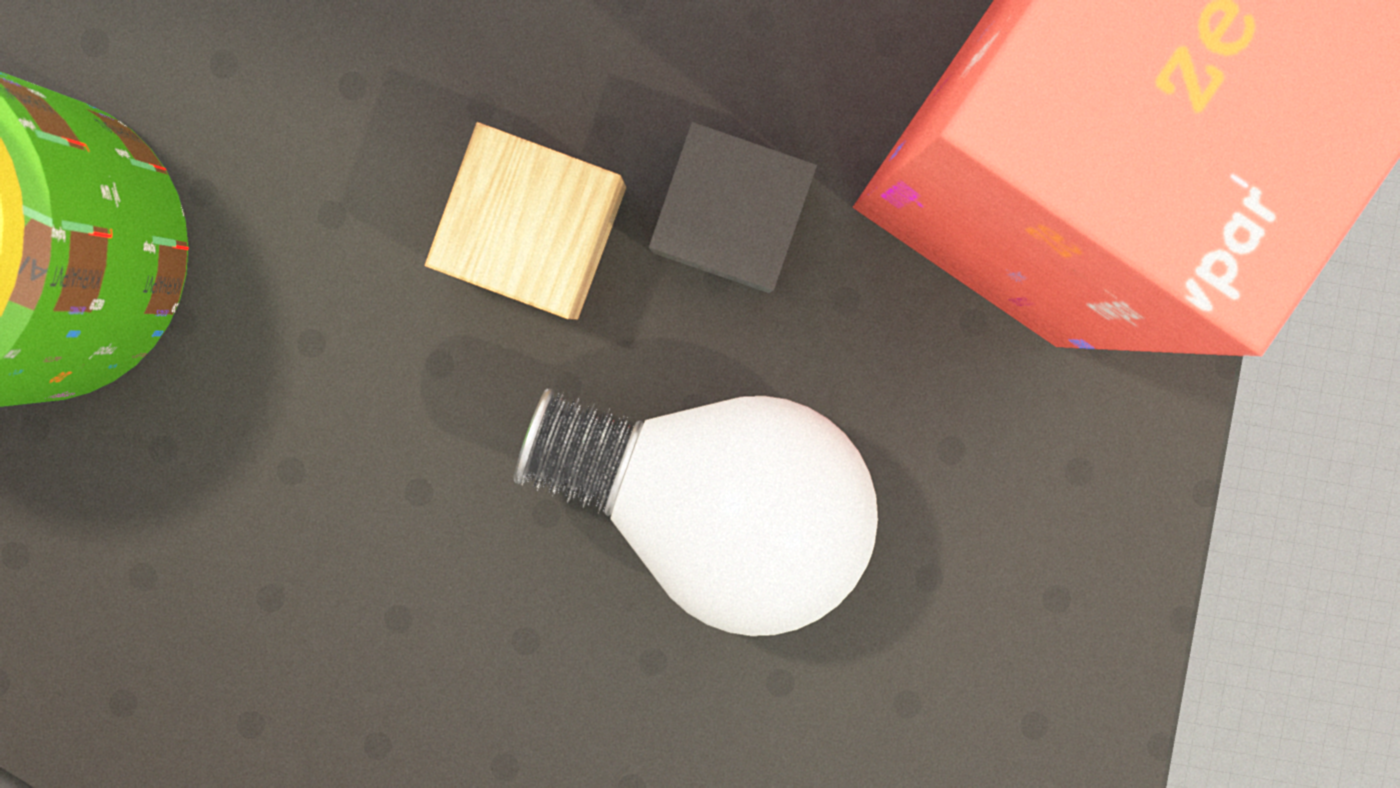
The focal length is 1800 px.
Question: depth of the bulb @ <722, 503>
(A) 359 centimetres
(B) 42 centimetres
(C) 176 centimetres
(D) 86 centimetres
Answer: (B) 42 centimetres

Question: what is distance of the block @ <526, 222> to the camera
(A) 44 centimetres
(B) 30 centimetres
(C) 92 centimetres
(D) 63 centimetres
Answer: (A) 44 centimetres

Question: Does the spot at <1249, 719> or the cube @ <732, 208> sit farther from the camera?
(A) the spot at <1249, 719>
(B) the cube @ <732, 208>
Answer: (A) the spot at <1249, 719>

